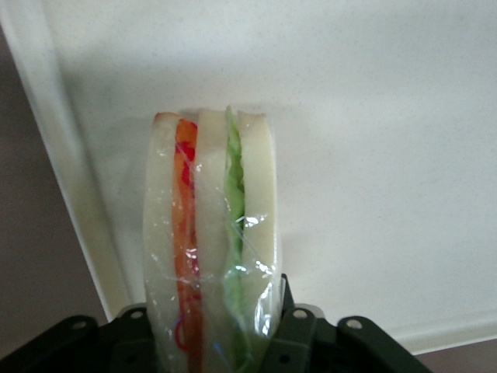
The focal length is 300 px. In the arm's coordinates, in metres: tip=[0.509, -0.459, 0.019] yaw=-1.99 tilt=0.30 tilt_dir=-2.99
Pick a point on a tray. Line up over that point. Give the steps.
Tray: at (373, 117)
Going straight down, the gripper lands at: (225, 266)
Offset right in the picture ≈ 0.079 m
Offset up in the picture ≈ 0.086 m
Picture right, in the arm's axes = (cos(yaw), sin(yaw)) = (cos(-1.99), sin(-1.99)) = (-0.407, -0.913)
Picture up, in the arm's axes = (-sin(yaw), cos(yaw)) = (0.913, -0.407)
Move = offset right × picture right + offset up × picture up = 0.079 × (-0.407, -0.913) + 0.086 × (0.913, -0.407) = (0.046, -0.107) m
New position = tip + move = (0.509, -0.459) + (0.046, -0.107) = (0.555, -0.566) m
Distance to move = √(0.046² + (-0.107)²) = 0.116 m
Lined up before moving (within 0.02 m)? 0.116 ≥ 0.02, so no
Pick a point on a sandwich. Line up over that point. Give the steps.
Sandwich: at (210, 232)
Going straight down, the gripper lands at: (225, 266)
Offset right in the picture ≈ -0.008 m
Offset up in the picture ≈ 0.061 m
Picture right, in the arm's axes = (cos(yaw), sin(yaw)) = (cos(-1.99), sin(-1.99)) = (-0.407, -0.913)
Picture up, in the arm's axes = (-sin(yaw), cos(yaw)) = (0.913, -0.407)
Move = offset right × picture right + offset up × picture up = -0.008 × (-0.407, -0.913) + 0.061 × (0.913, -0.407) = (0.059, -0.018) m
New position = tip + move = (0.509, -0.459) + (0.059, -0.018) = (0.568, -0.477) m
Distance to move = √(0.059² + (-0.018)²) = 0.062 m
Lined up before moving (within 0.02 m)? 0.062 ≥ 0.02, so no
